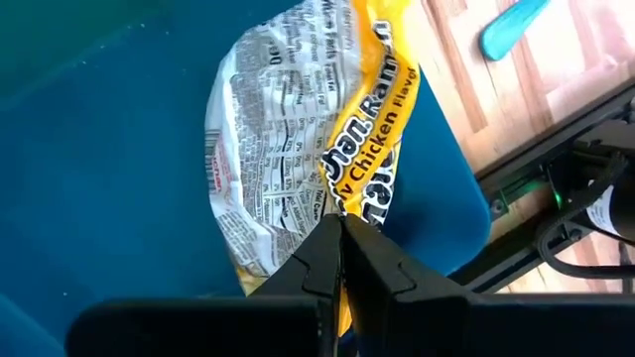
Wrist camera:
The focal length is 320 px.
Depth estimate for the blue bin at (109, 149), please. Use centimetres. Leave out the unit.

18.0

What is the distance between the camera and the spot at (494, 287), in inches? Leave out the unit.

8.8

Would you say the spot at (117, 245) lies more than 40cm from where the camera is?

no

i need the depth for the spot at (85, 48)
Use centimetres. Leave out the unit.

16.6

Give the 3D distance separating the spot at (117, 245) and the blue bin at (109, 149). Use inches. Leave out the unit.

2.3

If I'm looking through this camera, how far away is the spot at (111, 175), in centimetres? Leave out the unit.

18.3

